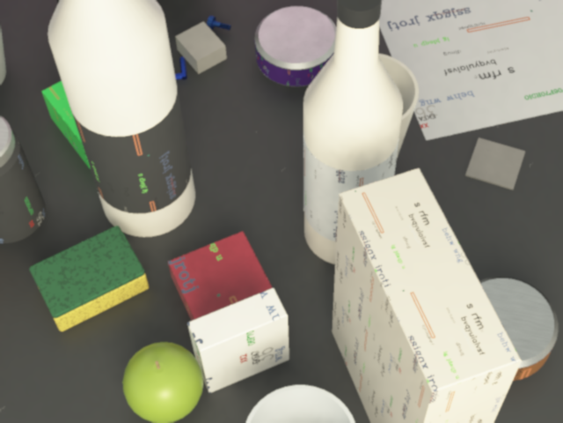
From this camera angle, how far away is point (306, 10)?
1012 millimetres

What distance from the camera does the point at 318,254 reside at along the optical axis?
35.17 inches

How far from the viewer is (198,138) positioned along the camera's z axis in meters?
0.97

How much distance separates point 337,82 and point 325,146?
59 mm

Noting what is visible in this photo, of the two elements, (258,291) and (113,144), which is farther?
(258,291)

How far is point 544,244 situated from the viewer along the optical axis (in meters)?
0.90

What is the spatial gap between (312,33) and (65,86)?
31.9 centimetres

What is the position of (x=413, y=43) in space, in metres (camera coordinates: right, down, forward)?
(0.138, -0.175, 1.030)

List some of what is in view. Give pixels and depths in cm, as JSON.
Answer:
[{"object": "box", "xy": [414, 310], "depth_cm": 62.1}, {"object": "can", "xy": [294, 45], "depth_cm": 98.6}]

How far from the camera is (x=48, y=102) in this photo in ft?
3.12

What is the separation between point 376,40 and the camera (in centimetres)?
68.4

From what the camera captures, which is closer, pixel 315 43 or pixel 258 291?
pixel 258 291

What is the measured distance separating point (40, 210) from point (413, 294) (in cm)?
41.7

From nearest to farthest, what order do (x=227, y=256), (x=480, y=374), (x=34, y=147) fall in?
1. (x=480, y=374)
2. (x=227, y=256)
3. (x=34, y=147)

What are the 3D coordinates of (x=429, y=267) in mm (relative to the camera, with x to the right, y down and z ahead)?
(96, 36, 637)

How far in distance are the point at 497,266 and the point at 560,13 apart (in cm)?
32.3

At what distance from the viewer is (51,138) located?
38.36 inches

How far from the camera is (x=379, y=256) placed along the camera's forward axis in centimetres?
64.2
